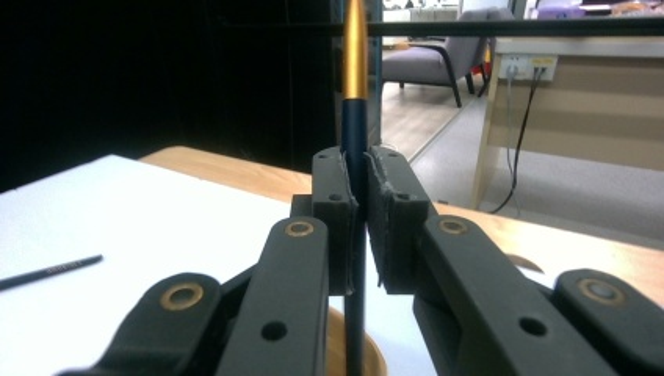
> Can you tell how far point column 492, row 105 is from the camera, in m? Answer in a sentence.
In camera coordinates, point column 492, row 105 has a depth of 1.30 metres.
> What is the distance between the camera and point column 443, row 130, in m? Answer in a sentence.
The range from the camera to point column 443, row 130 is 2.54 metres.
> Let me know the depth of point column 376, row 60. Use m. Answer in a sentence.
From the viewpoint of this photo, point column 376, row 60 is 1.86 metres away.
